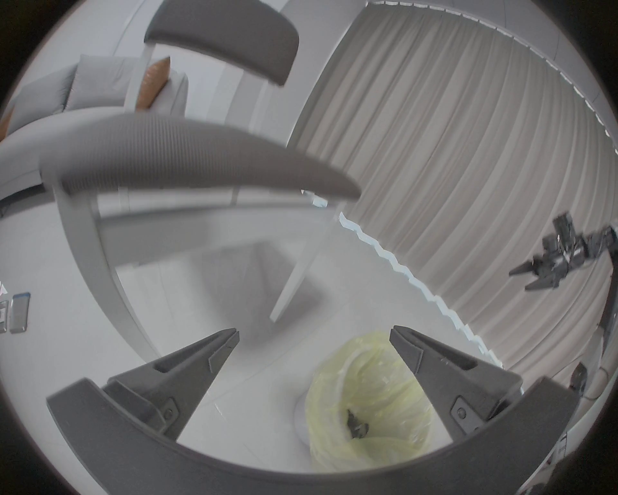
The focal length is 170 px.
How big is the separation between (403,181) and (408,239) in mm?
486

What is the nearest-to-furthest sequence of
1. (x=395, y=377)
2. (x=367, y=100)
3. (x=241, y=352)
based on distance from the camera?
(x=395, y=377), (x=241, y=352), (x=367, y=100)

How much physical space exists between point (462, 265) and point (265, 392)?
1469mm

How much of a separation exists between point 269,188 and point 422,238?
1418 millimetres

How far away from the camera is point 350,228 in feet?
4.930

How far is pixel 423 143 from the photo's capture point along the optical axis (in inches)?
40.78

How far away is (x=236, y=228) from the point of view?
154mm

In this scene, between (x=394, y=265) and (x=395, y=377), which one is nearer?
(x=395, y=377)

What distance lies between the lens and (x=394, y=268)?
48.57 inches

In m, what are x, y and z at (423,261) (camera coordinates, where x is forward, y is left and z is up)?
(1.208, -0.941, -0.108)

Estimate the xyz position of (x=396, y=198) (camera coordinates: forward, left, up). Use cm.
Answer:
(129.1, -74.0, 42.1)

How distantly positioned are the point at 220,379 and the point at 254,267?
1.313 feet

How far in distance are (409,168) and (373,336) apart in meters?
1.385

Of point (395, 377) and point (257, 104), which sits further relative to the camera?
point (257, 104)

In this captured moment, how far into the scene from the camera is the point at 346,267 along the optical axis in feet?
3.007

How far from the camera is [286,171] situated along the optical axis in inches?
5.40

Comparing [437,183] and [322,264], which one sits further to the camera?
[437,183]

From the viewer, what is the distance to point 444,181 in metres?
1.036

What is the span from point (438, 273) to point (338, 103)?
191.8cm

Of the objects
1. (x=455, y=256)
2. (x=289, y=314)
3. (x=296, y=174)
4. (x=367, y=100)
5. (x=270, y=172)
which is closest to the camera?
(x=270, y=172)

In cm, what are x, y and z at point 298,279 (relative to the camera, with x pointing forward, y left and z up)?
(39.7, 2.7, -7.6)

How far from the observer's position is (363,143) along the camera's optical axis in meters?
1.353

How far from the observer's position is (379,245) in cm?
147.1
